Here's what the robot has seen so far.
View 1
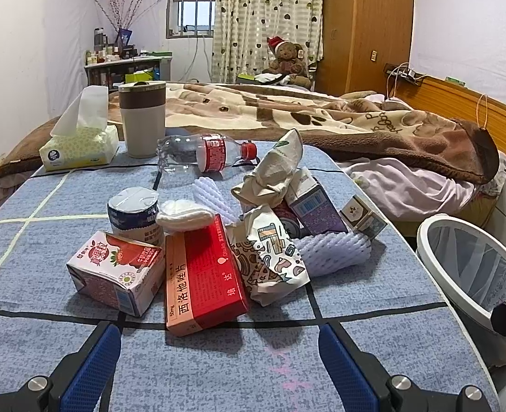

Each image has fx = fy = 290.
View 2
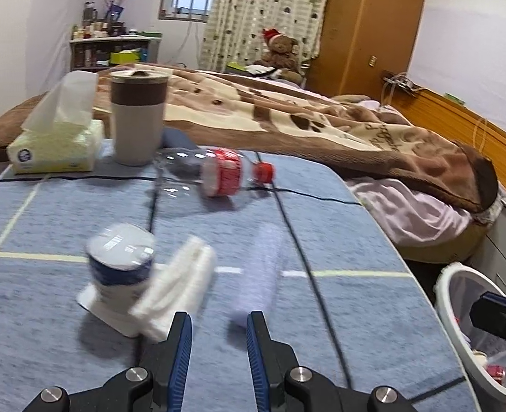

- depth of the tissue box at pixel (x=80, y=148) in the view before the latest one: 41.4 cm
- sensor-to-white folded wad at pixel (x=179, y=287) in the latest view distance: 19.5 cm
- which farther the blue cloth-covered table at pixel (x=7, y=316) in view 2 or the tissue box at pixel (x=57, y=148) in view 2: the tissue box
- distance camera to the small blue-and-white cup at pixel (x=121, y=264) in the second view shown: 16.2 cm
